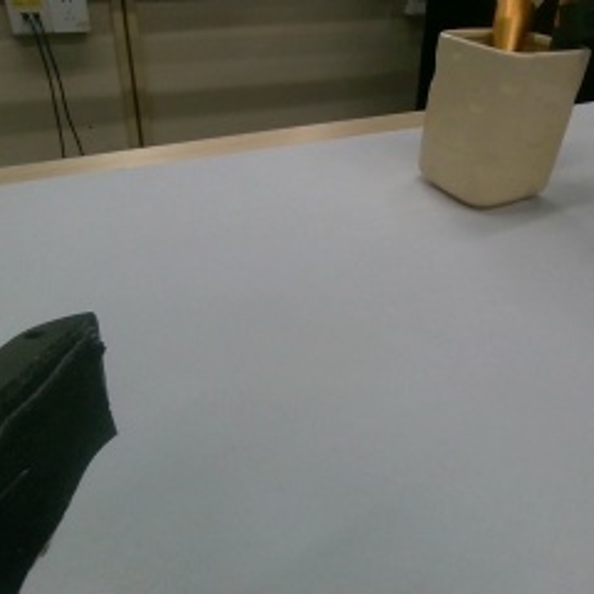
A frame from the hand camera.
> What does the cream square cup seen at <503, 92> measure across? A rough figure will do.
I'd estimate 0.09 metres.
